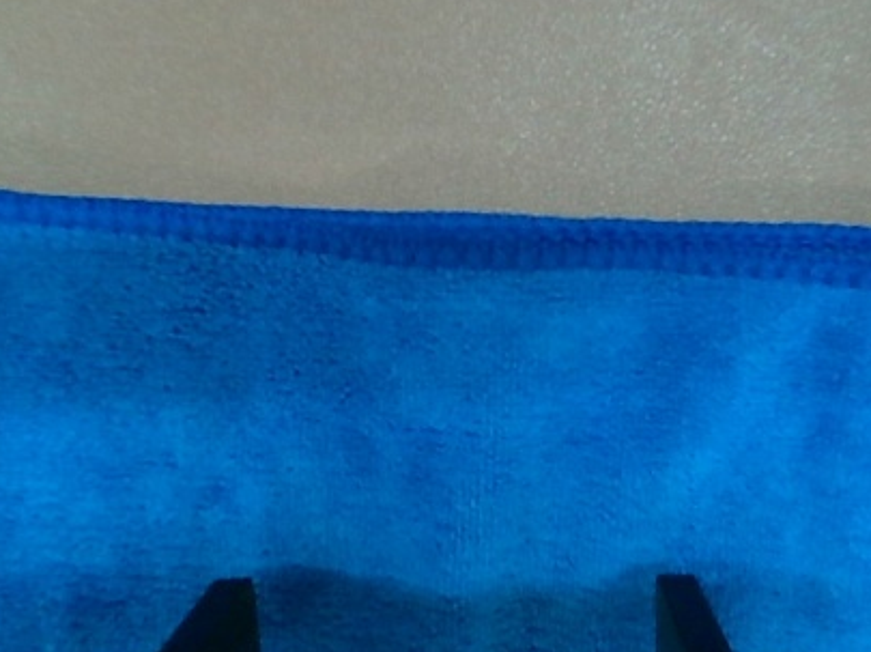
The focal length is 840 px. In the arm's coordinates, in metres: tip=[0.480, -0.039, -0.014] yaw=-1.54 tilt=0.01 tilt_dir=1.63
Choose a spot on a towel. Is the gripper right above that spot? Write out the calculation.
Towel: at (450, 427)
Where the gripper would land: (455, 605)
Gap right in the image ≈ 0.000 m
Gap up in the image ≈ 0.039 m
Image right, in the arm's axes = (cos(yaw), sin(yaw)) = (cos(-1.54), sin(-1.54)) = (0.031, -1.000)
Image up, in the arm's axes = (-sin(yaw), cos(yaw)) = (1.000, 0.031)
Move = gap right · image right + gap up · image up = 0.000 · (0.031, -1.000) + 0.039 · (1.000, 0.031) = (0.039, 0.001) m
New position = tip + move = (0.480, -0.039) + (0.039, 0.001) = (0.519, -0.038) m
Length of the move = √(0.039² + 0.001²) = 0.039 m
Lined up (within 0.02 m)? 0.039 ≥ 0.02, so no
